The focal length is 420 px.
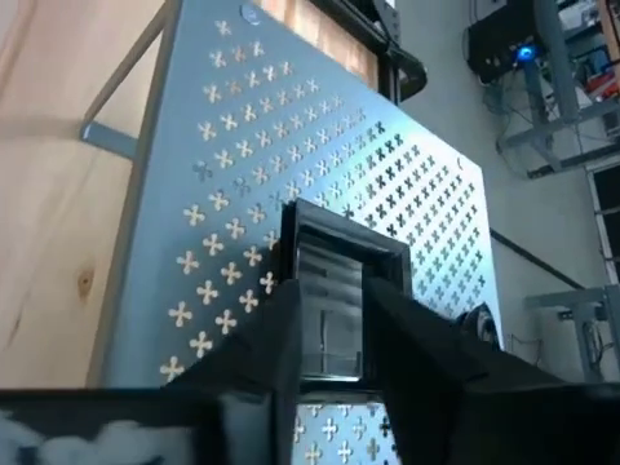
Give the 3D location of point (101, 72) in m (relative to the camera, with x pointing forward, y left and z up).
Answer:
(0.286, 0.146, 0.111)

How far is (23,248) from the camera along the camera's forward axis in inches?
9.06

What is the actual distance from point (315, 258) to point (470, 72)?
10.391 ft

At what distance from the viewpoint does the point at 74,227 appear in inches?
9.89

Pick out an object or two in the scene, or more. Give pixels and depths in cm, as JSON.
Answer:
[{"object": "stand", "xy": [278, 154], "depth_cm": 16.8}, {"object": "square plate", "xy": [336, 291], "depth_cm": 15.2}]

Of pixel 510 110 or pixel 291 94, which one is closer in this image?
pixel 291 94

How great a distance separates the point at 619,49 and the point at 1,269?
126.65 inches

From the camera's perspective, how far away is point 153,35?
0.620 feet

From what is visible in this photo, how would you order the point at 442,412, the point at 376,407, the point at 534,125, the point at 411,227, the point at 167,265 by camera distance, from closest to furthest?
1. the point at 442,412
2. the point at 167,265
3. the point at 376,407
4. the point at 411,227
5. the point at 534,125

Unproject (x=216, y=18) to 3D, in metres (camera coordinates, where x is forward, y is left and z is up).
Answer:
(0.166, 0.038, 0.086)

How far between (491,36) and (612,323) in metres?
1.98

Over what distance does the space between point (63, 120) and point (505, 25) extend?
3.27m

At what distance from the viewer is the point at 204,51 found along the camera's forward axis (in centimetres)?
15.7

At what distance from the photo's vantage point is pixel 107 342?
4.37 inches

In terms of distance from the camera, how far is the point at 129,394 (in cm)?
3.4

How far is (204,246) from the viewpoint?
13.6 cm

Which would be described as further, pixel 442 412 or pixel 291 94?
pixel 291 94

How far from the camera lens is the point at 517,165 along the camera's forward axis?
302.8 centimetres
